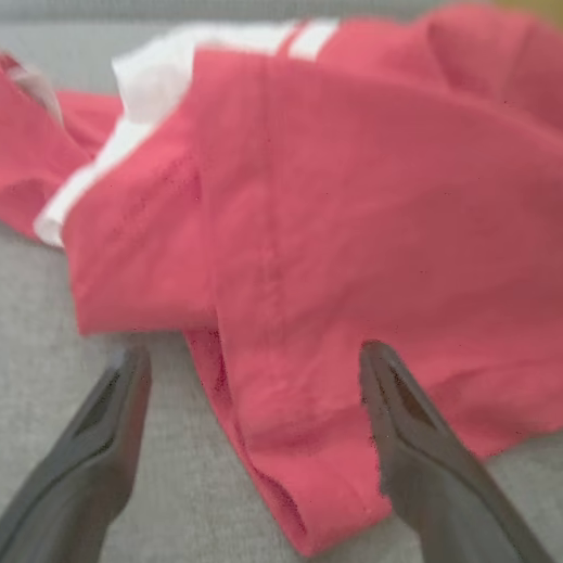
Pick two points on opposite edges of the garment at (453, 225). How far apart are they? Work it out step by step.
Physical size ~ 11.7 cm
Edges: (423, 17), (488, 455)
Size in the image = sqrt((488 - 423)**2 + (455 - 17)**2) = 443 px
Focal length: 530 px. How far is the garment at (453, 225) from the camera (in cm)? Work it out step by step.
Distance from the camera = focal length * physical size / size in the image = 530 * 11.7 / 443 = 14.0 cm
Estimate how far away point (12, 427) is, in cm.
14.3
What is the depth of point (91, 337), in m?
0.162
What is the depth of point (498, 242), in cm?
13.8
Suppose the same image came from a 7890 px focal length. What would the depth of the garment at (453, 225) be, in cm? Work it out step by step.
Distance from the camera = focal length * physical size / size in the image = 7890 * 11.7 / 443 = 208.4 cm
